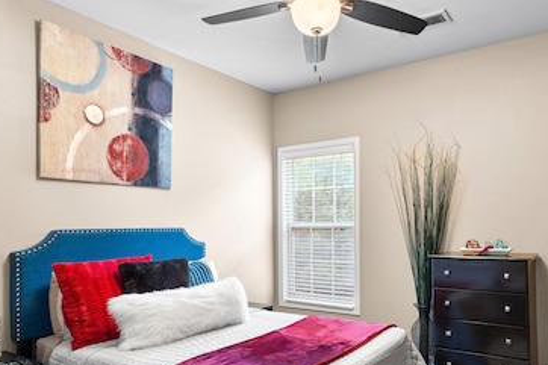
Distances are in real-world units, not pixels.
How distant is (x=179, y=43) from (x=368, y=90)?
1.72 m

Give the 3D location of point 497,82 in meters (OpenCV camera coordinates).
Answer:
(1.79, -0.79, 3.40)

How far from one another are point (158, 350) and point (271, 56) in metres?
2.51

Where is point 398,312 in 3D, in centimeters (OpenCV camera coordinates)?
(115, 119, 379)

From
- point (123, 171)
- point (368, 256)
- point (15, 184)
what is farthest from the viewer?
point (368, 256)

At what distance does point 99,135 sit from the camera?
10.5ft

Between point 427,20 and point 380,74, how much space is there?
3.35ft

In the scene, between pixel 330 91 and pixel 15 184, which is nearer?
pixel 15 184

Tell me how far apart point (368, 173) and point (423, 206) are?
63 centimetres

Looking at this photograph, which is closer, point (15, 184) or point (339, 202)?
point (15, 184)

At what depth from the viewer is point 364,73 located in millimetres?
4155

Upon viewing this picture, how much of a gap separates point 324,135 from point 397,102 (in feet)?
2.62

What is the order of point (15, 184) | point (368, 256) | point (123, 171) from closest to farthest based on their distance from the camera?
point (15, 184) < point (123, 171) < point (368, 256)

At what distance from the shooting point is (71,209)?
3036 millimetres

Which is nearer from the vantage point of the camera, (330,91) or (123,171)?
(123,171)

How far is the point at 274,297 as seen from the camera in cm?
464

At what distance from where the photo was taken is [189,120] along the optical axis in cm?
387

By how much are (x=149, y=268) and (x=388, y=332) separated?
1.58m

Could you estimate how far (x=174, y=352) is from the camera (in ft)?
7.38

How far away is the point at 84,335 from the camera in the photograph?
249cm

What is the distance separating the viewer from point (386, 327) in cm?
252

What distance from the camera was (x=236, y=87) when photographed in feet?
14.4

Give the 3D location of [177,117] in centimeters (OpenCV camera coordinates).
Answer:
(-77, -52, 377)
